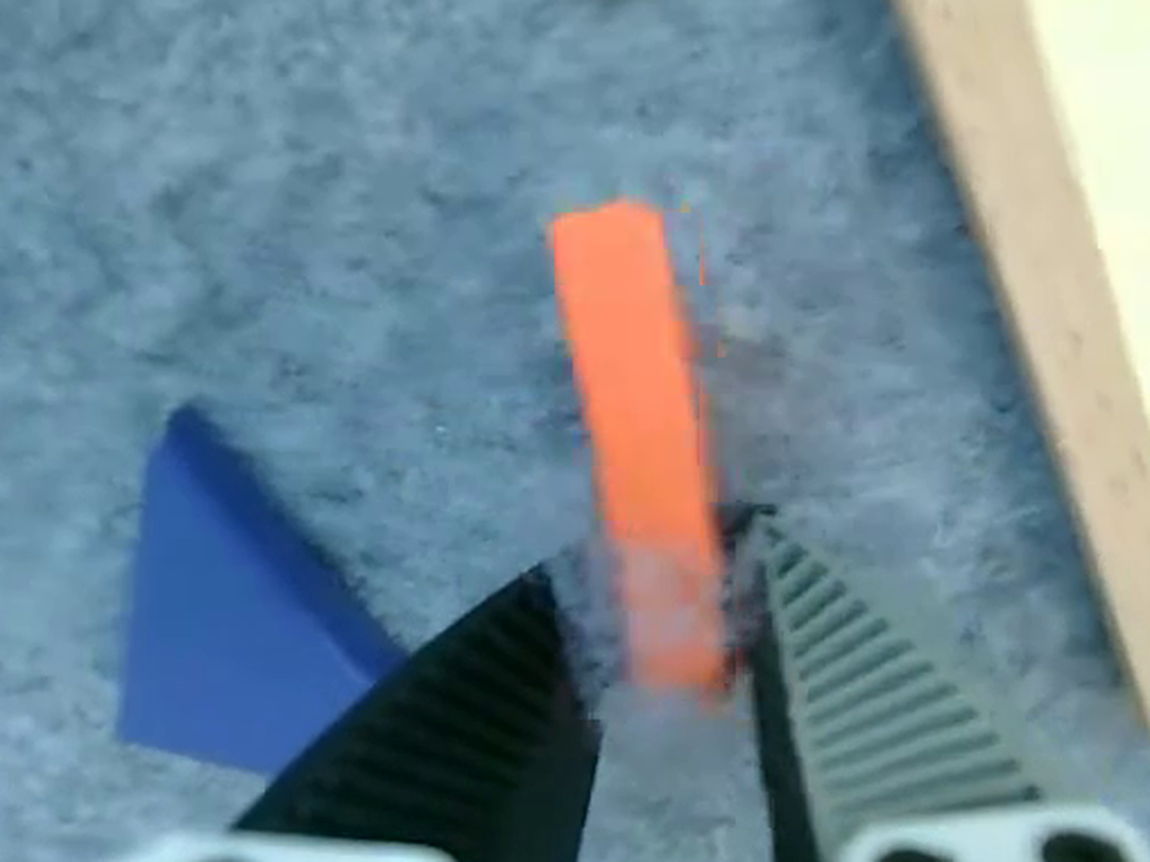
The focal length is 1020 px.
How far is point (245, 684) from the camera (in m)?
0.116
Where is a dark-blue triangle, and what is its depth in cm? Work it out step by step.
Location: (213, 609)
Edge pixels: (122, 682), (302, 527)
Span in pixels = sqrt((302 - 122)^2 + (682 - 527)^2) = 238 px
Real span ≈ 2.7 cm
Depth = focal length * real span / span in pixels = 1020 * 2.7 / 238 = 11.6 cm
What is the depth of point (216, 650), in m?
0.114
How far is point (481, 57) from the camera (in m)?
0.091
